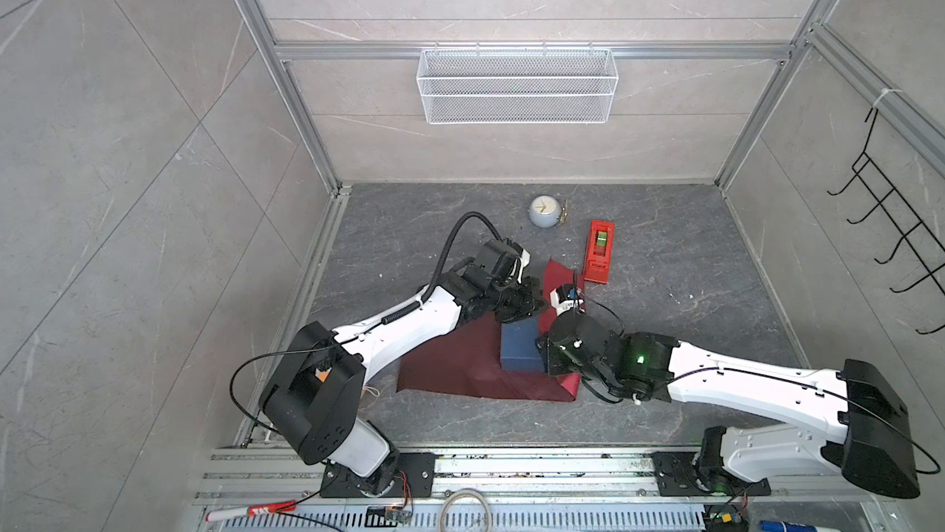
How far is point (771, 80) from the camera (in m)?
0.998
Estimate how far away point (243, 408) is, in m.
0.456
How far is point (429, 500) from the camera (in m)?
0.728
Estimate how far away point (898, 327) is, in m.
0.726
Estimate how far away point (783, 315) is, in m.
1.011
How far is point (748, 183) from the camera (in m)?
1.177
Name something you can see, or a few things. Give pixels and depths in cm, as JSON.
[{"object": "white wire mesh basket", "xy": [448, 92], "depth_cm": 95.2}, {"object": "small round white clock", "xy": [543, 212], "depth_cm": 111.0}, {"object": "coiled grey cable", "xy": [442, 521], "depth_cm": 70.8}]
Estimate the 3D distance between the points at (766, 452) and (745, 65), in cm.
83.1
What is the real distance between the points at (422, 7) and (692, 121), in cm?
74.2
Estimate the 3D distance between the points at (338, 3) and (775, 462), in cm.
111.3
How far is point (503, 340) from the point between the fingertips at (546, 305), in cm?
11.6
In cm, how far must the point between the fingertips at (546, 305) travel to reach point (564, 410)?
21.2
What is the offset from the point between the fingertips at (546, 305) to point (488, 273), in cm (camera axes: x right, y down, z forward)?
-11.0, -8.8, -17.0
